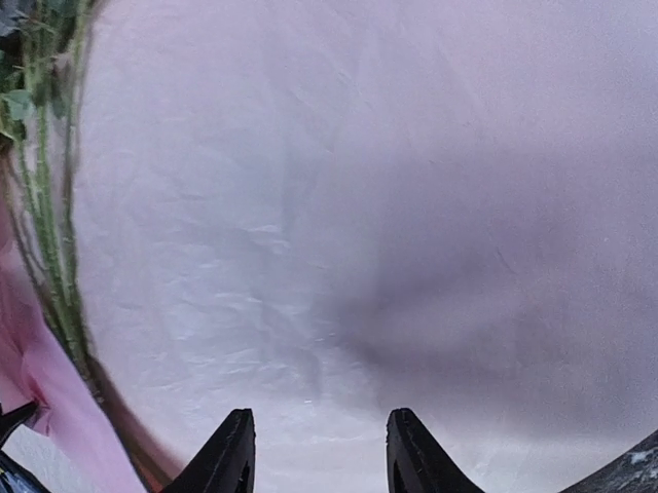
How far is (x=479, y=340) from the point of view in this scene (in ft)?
0.349

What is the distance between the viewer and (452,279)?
0.108m

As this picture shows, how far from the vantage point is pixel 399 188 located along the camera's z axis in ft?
0.364

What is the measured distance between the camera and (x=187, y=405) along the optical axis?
0.148 meters

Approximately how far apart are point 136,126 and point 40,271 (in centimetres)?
12.7

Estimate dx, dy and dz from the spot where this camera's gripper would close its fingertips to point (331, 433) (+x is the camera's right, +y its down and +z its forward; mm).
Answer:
(4, 22, 32)

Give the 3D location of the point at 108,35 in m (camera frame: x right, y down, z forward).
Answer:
(-0.120, -0.120, 0.150)

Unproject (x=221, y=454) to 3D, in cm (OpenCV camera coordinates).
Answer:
(-2.2, 4.7, 6.8)

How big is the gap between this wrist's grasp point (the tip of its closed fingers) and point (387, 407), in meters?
0.035

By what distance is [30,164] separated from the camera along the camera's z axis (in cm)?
18.0

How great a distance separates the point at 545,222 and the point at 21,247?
30.1 centimetres

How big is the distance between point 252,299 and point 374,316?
4.6cm

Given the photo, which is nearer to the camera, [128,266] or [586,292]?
[586,292]

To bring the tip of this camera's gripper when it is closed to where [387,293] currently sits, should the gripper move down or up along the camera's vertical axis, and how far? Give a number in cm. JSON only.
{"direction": "up", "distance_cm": 3.7}

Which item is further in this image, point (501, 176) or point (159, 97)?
point (159, 97)

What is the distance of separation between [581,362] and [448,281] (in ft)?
0.193

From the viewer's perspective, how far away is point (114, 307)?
15.8 centimetres

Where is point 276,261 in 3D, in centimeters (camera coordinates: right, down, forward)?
(-1.6, 0.5, 12.7)

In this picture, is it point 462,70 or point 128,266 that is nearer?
point 462,70

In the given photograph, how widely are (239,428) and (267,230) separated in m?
0.070

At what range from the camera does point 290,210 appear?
0.404 feet

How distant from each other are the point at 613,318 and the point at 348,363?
3.84 inches

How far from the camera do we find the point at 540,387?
100 mm

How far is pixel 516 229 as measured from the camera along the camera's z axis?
3.95 inches

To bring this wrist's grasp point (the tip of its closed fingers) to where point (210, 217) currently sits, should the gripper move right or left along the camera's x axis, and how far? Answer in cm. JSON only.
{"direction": "left", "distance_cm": 4.4}
